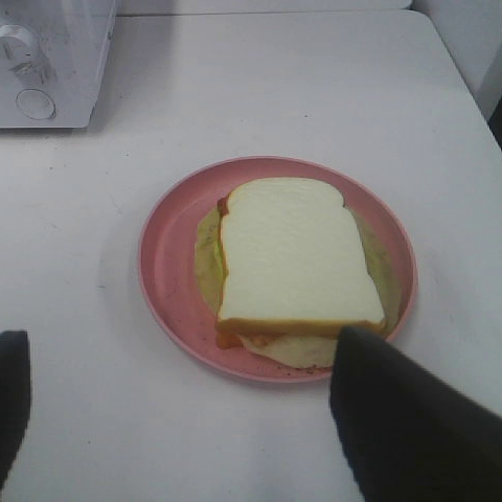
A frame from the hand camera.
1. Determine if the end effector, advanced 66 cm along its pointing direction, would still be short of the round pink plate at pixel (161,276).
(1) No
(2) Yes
1
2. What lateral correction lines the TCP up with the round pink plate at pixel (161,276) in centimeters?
Left: 1.0 cm
